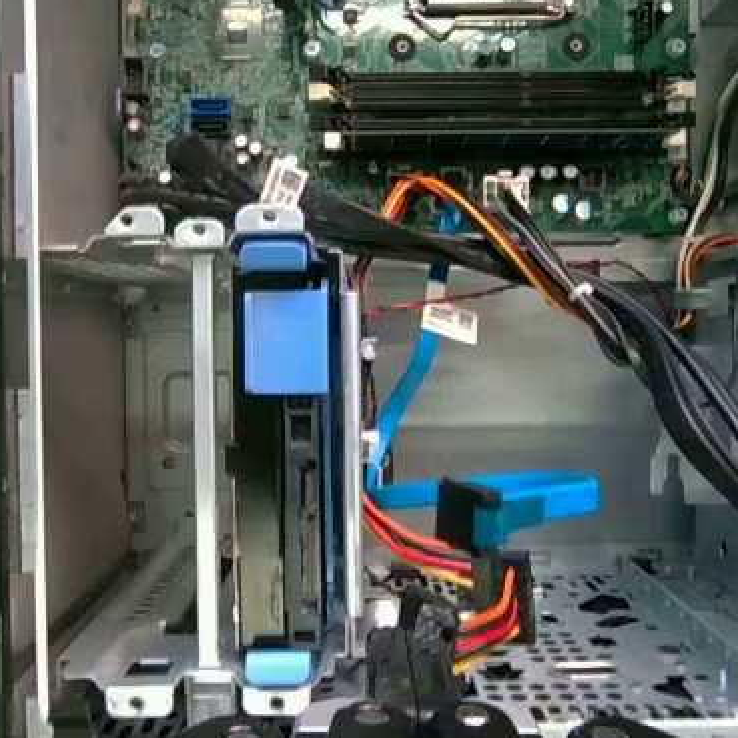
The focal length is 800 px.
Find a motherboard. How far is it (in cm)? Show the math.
Pixel: (472, 25)
Edges: (123, 47), (688, 47)
Apparent size = 688 - 123 = 565 px
Actual size ≈ 24.2 cm
Depth = focal length · actual size / apparent size = 800 · 24.2 / 565 = 34.3 cm
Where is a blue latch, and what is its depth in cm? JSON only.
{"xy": [540, 500], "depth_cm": 18.0}
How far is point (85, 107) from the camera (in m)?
0.295
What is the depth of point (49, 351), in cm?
25.9
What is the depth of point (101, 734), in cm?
19.8
